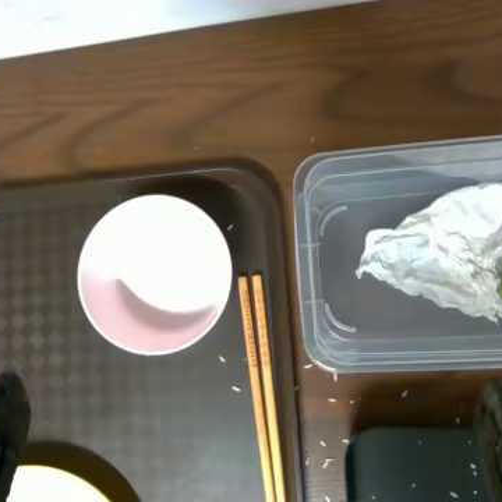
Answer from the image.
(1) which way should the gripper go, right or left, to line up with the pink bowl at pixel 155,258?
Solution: left
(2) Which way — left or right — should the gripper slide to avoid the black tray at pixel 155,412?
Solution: right
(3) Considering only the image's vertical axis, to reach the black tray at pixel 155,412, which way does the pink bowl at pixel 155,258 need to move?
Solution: down
